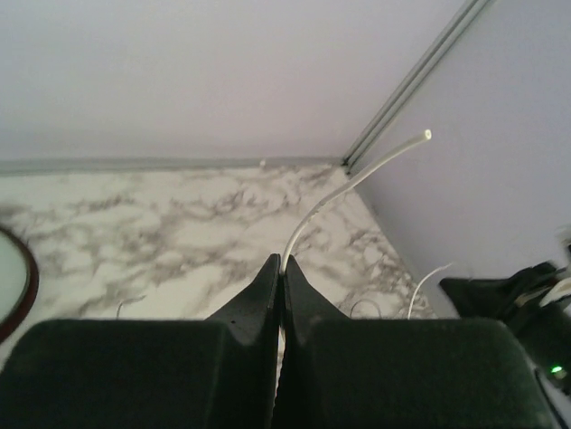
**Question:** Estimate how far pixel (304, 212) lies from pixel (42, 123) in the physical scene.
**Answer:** Just about 0.486 m.

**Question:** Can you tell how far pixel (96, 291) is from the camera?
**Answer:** The depth is 0.476 m.

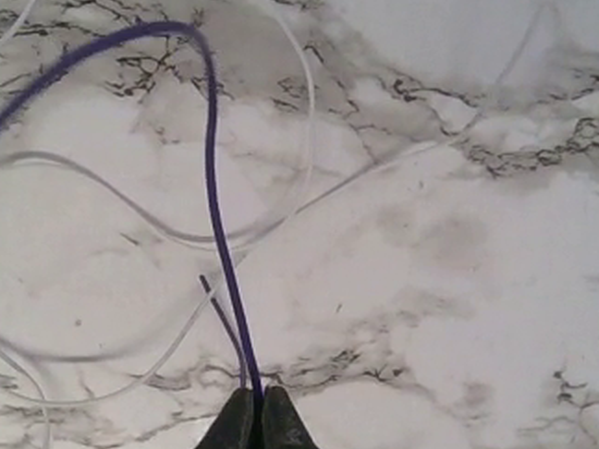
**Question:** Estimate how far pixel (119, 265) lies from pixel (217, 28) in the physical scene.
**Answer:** Just about 0.085 m.

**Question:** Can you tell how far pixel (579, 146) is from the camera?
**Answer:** The depth is 0.272 m.

